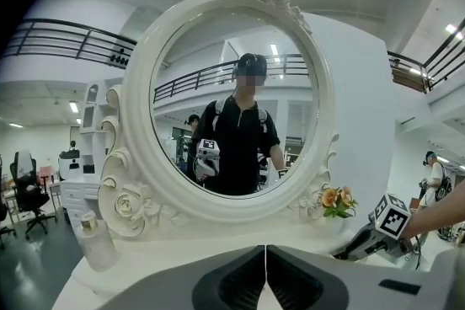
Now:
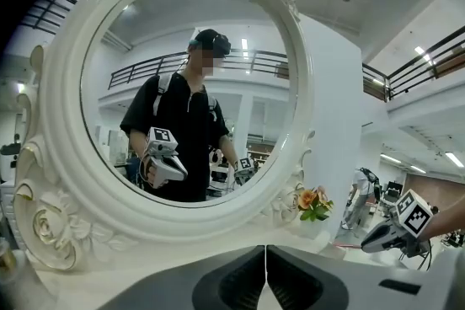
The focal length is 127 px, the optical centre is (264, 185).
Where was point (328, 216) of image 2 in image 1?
[350, 214]
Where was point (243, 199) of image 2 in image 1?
[271, 195]
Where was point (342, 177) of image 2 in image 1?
[377, 178]
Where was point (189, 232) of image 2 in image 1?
[230, 215]
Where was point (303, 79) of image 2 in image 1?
[323, 88]
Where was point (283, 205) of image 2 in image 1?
[309, 202]
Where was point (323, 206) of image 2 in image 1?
[344, 205]
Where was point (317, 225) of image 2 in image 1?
[340, 222]
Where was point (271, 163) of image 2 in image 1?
[298, 164]
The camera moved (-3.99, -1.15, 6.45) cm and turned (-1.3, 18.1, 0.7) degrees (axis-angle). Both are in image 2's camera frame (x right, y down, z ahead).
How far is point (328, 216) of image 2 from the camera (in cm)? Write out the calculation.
Same point in image 1: (350, 214)
Lens distortion: too large to triangulate
Estimated depth ≈ 34.7 cm
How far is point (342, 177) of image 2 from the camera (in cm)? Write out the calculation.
Same point in image 1: (377, 178)
Lens distortion: too large to triangulate
Estimated depth ≈ 60.2 cm
